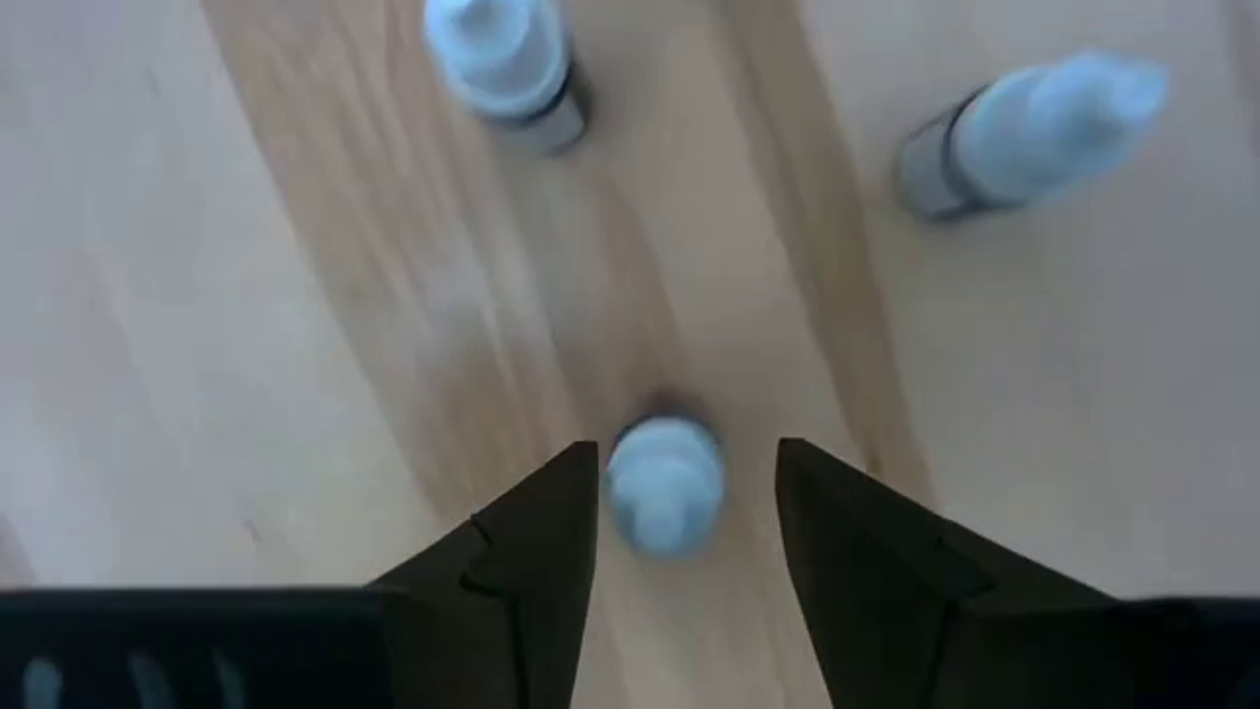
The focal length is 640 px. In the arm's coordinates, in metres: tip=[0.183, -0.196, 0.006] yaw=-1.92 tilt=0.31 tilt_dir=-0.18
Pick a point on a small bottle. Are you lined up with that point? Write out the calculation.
Small bottle: pixel (1044, 128)
Where the gripper would land: (694, 472)
Offset right in the picture ~ 0.043 m
Offset up in the picture ~ 0.049 m
Picture right, in the arm's axes = (cos(yaw), sin(yaw)) = (cos(-1.92), sin(-1.92)) = (-0.342, -0.940)
Picture up, in the arm's axes = (-sin(yaw), cos(yaw)) = (0.940, -0.342)
Move = offset right * picture right + offset up * picture up = 0.043 * (-0.342, -0.940) + 0.049 * (0.940, -0.342) = (0.031, -0.057) m
Target = tip + move = (0.183, -0.196) + (0.031, -0.057) = (0.214, -0.253) m
Distance to move = sqrt(0.031**2 + (-0.057)**2) = 0.065 m
Lined up (within 0.02 m)? 0.065 >= 0.02, so no
